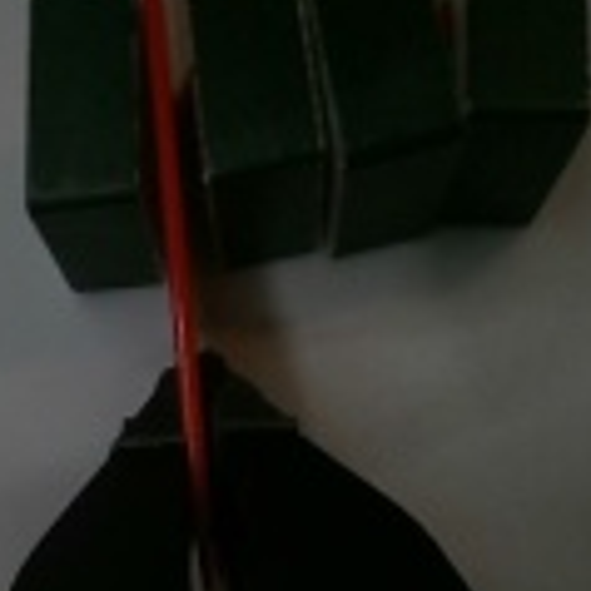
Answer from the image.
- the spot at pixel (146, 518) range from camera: 9 centimetres.
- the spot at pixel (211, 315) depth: 15 centimetres.
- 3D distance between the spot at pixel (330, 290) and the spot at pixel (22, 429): 7 centimetres.
